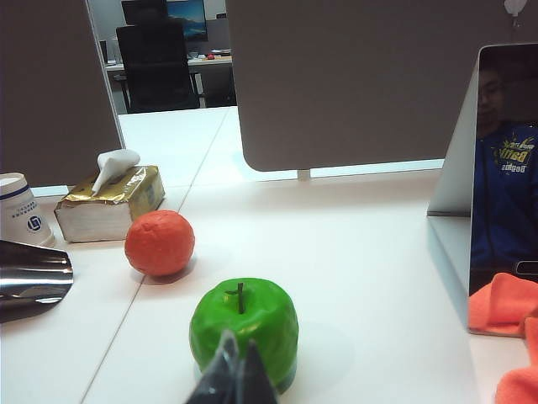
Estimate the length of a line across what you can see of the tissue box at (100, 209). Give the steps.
Actual span ~ 15.3 cm
Edge pixels: (57, 221), (164, 194)
Span in the image = sqrt((164 - 57)**2 + (221 - 194)**2) = 110 px
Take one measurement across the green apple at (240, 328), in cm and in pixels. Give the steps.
Actual span ~ 7.6 cm
Edge pixels: (192, 317), (297, 342)
Span in the image = sqrt((297 - 192)**2 + (342 - 317)**2) = 108 px
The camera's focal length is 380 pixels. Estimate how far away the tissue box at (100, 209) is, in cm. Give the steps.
Depth = focal length * actual span / span in the image = 380 * 15.3 / 110 = 52.9 cm
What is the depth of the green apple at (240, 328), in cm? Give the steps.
Depth = focal length * actual span / span in the image = 380 * 7.6 / 108 = 26.7 cm
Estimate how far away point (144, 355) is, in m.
0.33
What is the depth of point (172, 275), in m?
0.43
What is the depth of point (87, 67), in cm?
57.2
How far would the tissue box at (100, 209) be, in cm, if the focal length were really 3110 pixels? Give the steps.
Depth = focal length * actual span / span in the image = 3110 * 15.3 / 110 = 432.6 cm
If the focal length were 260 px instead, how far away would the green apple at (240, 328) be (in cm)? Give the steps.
Depth = focal length * actual span / span in the image = 260 * 7.6 / 108 = 18.3 cm
